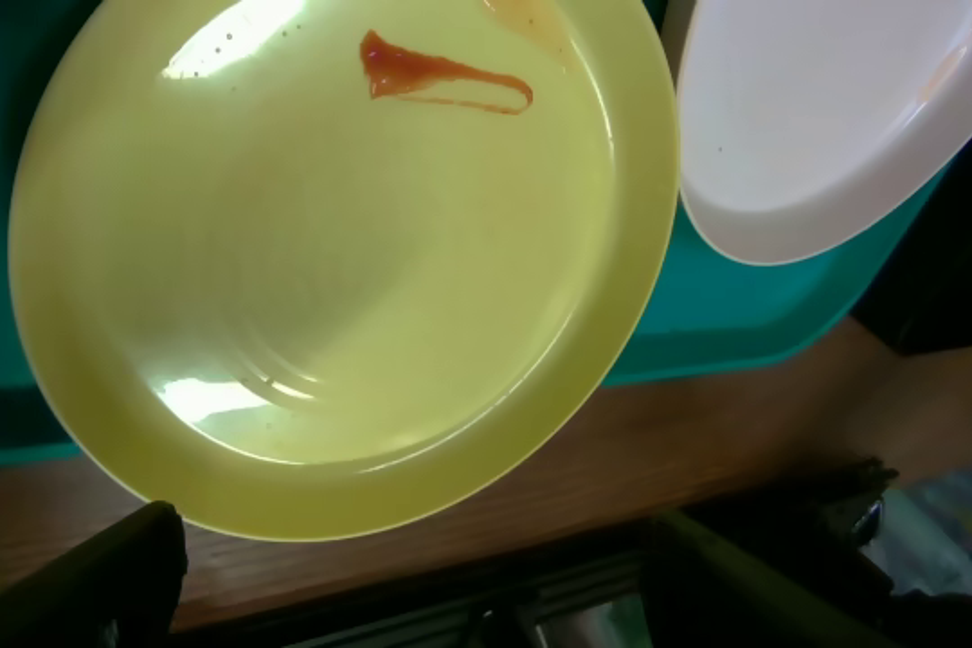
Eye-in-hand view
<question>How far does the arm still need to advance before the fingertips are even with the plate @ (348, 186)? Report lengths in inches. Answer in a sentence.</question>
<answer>To be level with the plate @ (348, 186), the gripper must still advance 3.6 inches.</answer>
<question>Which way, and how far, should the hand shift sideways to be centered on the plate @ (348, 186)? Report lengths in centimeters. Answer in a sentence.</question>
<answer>The off-center distance of the plate @ (348, 186) from the gripper centerline is 1.7 centimeters left.</answer>
